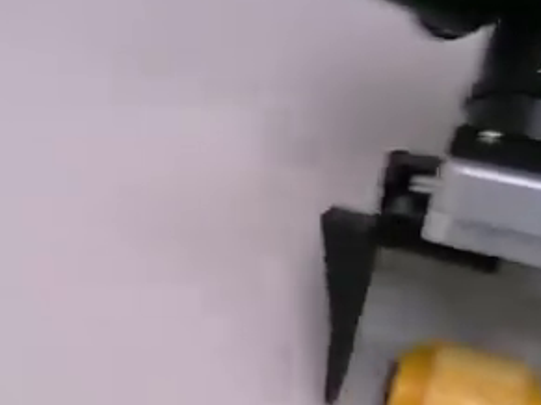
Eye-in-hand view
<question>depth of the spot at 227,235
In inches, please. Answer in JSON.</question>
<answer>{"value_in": 14.3}</answer>
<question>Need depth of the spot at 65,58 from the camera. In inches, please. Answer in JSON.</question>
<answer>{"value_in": 17.4}</answer>
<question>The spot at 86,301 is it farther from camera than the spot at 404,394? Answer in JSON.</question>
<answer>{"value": true}</answer>
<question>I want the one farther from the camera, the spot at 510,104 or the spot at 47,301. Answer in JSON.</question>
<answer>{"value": "spot at 47,301"}</answer>
